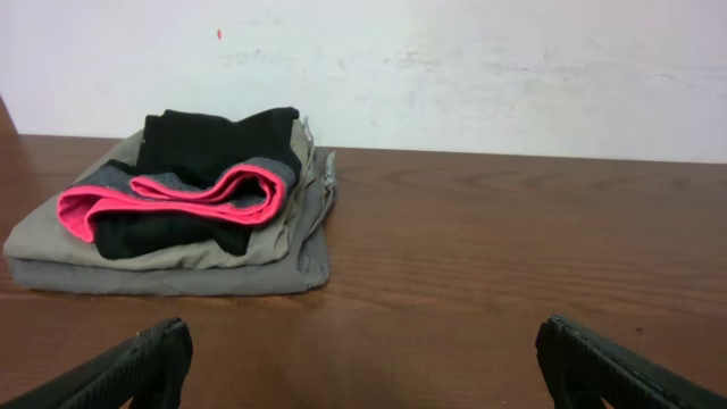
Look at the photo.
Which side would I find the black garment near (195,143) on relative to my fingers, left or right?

I'd say left.

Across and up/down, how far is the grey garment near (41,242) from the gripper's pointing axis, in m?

To line the gripper up with the grey garment near (41,242) in its own frame, it should move 0.272 metres to the left and 0.090 metres down.

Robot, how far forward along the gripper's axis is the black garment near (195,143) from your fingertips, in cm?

31.5 centimetres more.

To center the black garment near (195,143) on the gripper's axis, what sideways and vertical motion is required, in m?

The gripper should go 0.186 metres to the left and 0.044 metres down.

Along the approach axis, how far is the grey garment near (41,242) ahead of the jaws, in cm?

Close to 18.8 centimetres.

